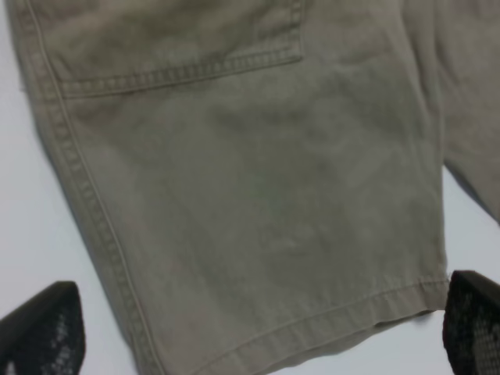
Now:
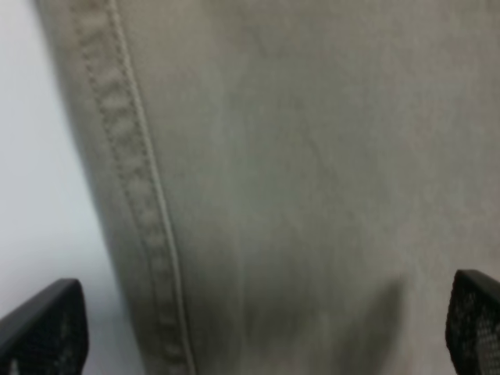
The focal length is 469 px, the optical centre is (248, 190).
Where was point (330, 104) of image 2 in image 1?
[177, 180]
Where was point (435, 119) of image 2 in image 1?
[225, 178]
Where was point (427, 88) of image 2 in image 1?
[218, 166]
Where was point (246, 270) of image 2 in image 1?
[155, 257]
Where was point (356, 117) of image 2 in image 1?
[190, 183]
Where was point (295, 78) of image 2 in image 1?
[160, 172]
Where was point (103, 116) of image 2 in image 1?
[83, 199]
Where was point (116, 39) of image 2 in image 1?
[84, 171]
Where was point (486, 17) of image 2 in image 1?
[234, 135]
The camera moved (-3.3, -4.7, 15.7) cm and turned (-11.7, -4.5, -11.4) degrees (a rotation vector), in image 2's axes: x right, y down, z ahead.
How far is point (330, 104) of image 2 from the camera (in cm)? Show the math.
In image 1: (177, 180)
Lens distortion: small
Without the rotation = (177, 180) rotated by (11.7, 4.5, 11.4) degrees = (226, 73)
Parallax in x = 226 − 330 = -104 px
Pixels from centre = 226 − 248 = -22 px
Depth = (focal length × move right − pixels from centre × move ahead) / parallax = (469 × (-3.3) − (-22) × 15.7) / (-104) = (-1547.7 − (-345.4)) / (-104) = -1202.3 / (-104) = 11.6 cm
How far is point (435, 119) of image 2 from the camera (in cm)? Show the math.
In image 1: (225, 178)
Lens distortion: small
Without the rotation = (225, 178) rotated by (11.7, 4.5, 11.4) degrees = (274, 80)
Parallax in x = 274 − 435 = -161 px
Pixels from centre = 274 − 248 = 26 px
Depth = (focal length × move right − pixels from centre × move ahead) / parallax = (469 × (-3.3) − 26 × 15.7) / (-161) = (-1547.7 − 408.2) / (-161) = -1955.9 / (-161) = 12.1 cm
